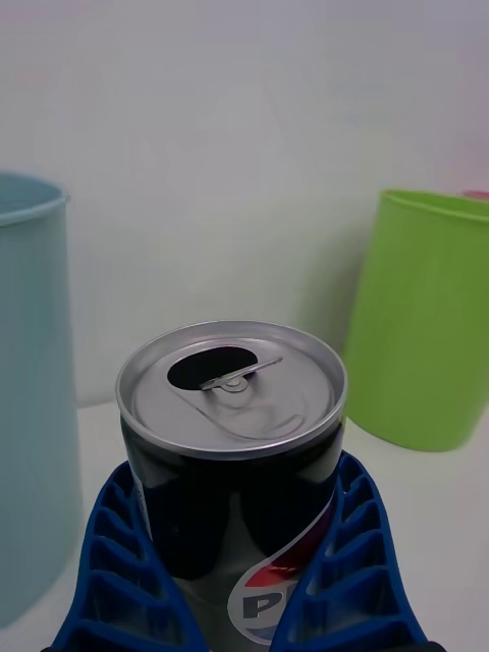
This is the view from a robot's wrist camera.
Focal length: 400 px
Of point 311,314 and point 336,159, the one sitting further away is point 311,314.
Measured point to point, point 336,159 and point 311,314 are 172 mm apart.
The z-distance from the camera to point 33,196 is 225 mm.
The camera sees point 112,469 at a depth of 326 mm.
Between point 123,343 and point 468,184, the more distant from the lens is point 468,184.
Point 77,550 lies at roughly 263 mm from the camera.
